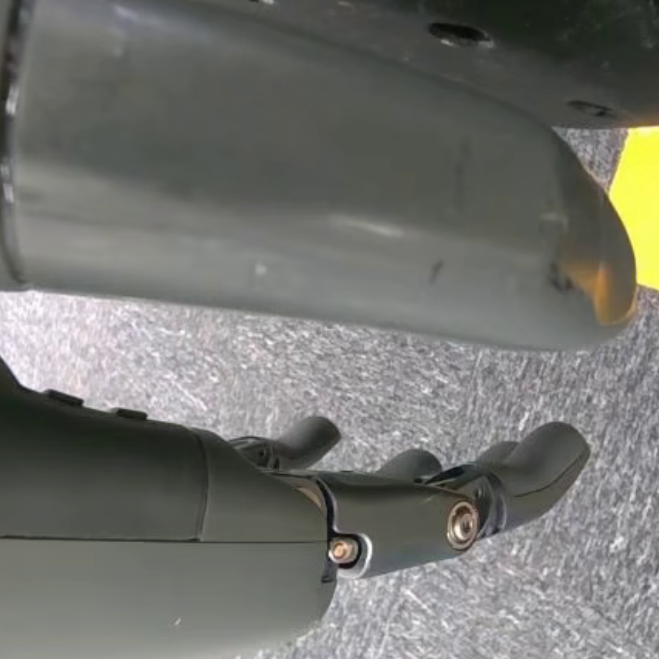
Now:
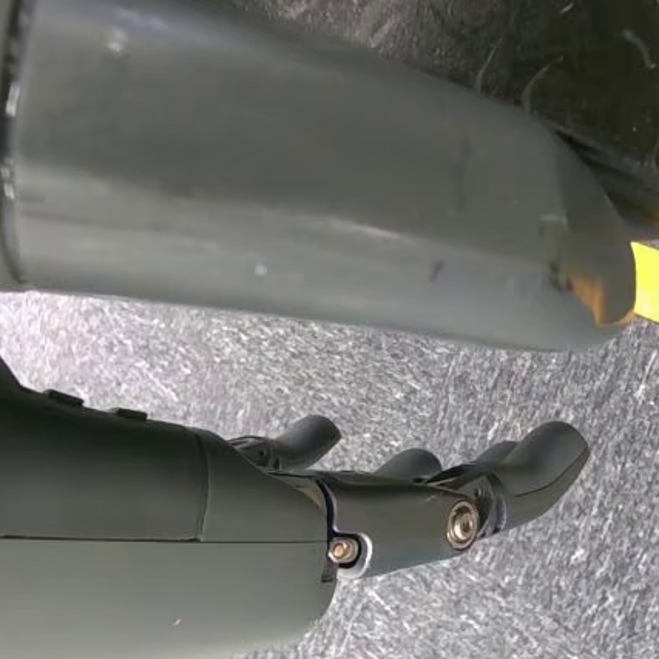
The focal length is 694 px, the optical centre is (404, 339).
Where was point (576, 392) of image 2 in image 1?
[607, 377]
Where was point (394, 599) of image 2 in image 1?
[431, 597]
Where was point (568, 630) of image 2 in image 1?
[611, 621]
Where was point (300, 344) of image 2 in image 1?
[325, 346]
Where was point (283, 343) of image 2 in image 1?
[308, 345]
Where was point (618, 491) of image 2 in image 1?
[655, 475]
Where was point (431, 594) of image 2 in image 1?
[468, 591]
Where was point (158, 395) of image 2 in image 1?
[186, 405]
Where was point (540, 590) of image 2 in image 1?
[580, 581]
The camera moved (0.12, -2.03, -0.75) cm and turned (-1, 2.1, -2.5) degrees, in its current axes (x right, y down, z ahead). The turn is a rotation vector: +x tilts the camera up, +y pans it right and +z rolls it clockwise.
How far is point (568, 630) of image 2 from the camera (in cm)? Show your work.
In image 1: (611, 621)
Lens distortion: small
Without the rotation = (611, 621) rotated by (1, -2.1, 2.5) degrees = (570, 612)
Disparity in y = 612 - 630 = -18 px
Pixels from centre = 612 - 339 = 273 px
Depth = (focal length * move down - pixels from centre * move ahead) / disparity = (694 * (-2.03) - 273 * (-0.75)) / (-18) = (-1408.82 - (-204.75)) / (-18) = -1204.07 / (-18) = 66.9 cm
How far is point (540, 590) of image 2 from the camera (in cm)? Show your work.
In image 1: (580, 581)
Lens distortion: small
Without the rotation = (580, 581) rotated by (1, -2.1, 2.5) degrees = (542, 572)
Disparity in y = 572 - 590 = -18 px
Pixels from centre = 572 - 339 = 233 px
Depth = (focal length * move down - pixels from centre * move ahead) / disparity = (694 * (-2.03) - 233 * (-0.75)) / (-18) = (-1408.82 - (-174.75)) / (-18) = -1234.07 / (-18) = 68.6 cm
